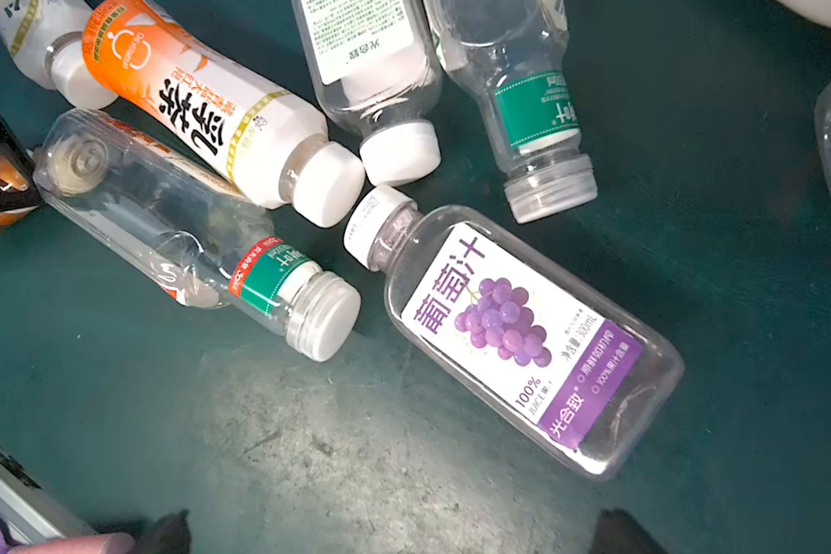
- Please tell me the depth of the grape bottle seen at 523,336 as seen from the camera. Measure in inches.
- 9.2 inches
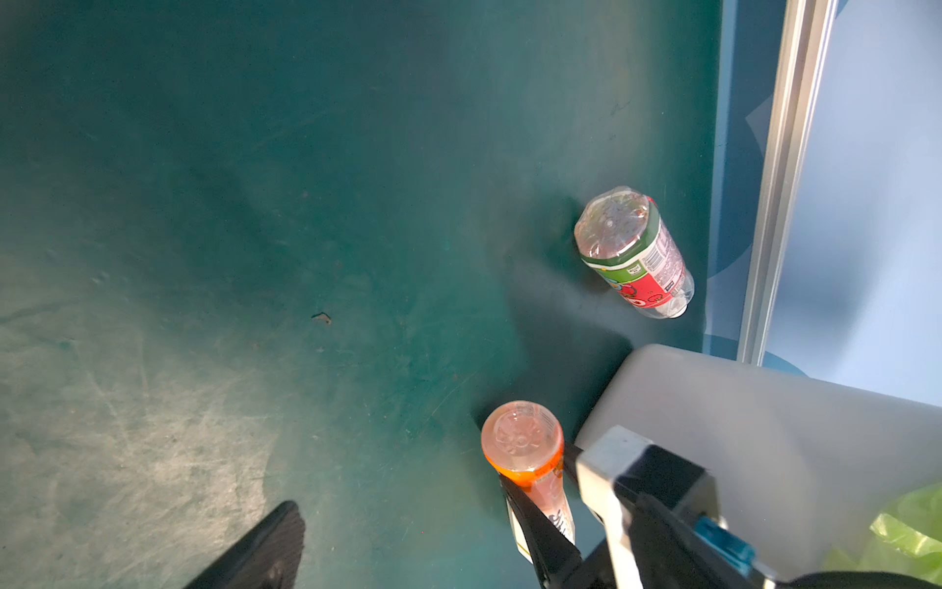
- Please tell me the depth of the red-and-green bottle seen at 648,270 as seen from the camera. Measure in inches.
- 10.3 inches
